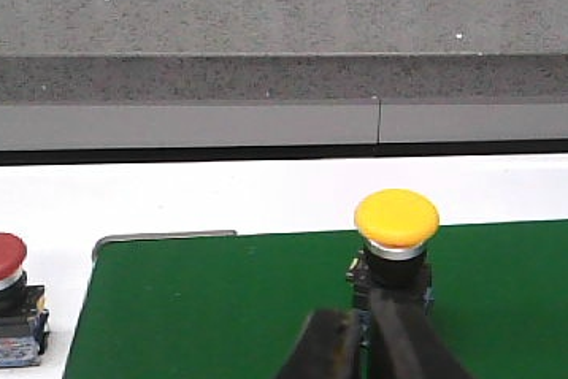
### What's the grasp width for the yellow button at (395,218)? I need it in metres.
0.038 m

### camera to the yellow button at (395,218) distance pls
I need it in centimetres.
35.3 cm

